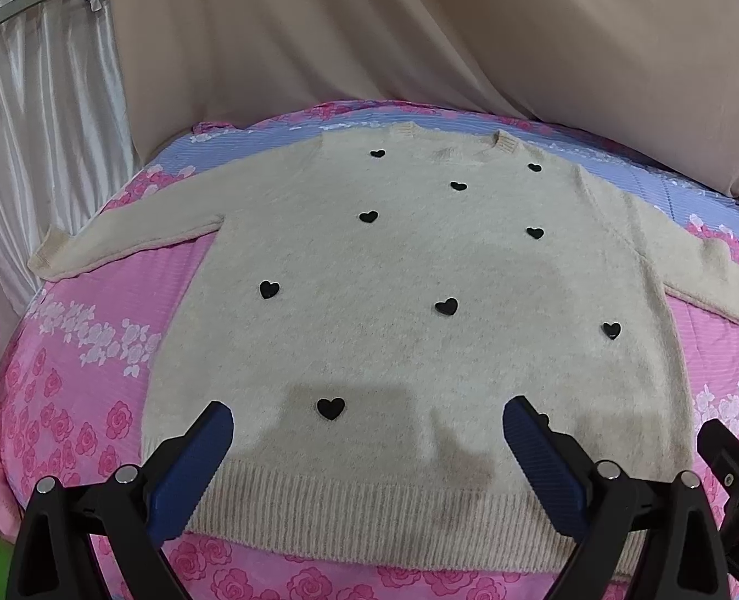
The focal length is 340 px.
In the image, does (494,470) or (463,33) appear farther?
(463,33)

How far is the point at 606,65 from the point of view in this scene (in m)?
0.31

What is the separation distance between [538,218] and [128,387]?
46.7 cm

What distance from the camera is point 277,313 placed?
0.28 meters

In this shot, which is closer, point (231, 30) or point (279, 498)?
point (279, 498)

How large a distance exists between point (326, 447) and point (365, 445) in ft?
0.09

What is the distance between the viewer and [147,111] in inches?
18.53

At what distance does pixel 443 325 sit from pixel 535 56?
45.9cm

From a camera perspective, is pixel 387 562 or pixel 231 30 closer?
pixel 387 562

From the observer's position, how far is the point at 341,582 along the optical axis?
6.35 inches

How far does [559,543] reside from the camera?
6.15 inches

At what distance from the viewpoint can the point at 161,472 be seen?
2.52 inches

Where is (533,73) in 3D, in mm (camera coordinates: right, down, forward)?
(269, -371, 410)

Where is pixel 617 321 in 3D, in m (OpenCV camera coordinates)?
(0.234, 0.019, 0.254)

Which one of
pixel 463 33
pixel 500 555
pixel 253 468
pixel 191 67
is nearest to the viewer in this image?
pixel 500 555

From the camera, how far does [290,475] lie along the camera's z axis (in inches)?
7.99

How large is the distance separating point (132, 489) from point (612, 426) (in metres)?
0.29

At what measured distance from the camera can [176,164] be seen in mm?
494

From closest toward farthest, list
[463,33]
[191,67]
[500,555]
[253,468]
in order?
[500,555]
[253,468]
[463,33]
[191,67]

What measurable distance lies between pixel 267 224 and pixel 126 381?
22.6cm

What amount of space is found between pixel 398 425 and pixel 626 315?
0.24 m

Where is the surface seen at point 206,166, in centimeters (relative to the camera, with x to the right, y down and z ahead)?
(-26.4, -21.9, 47.1)

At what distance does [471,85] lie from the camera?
0.48m
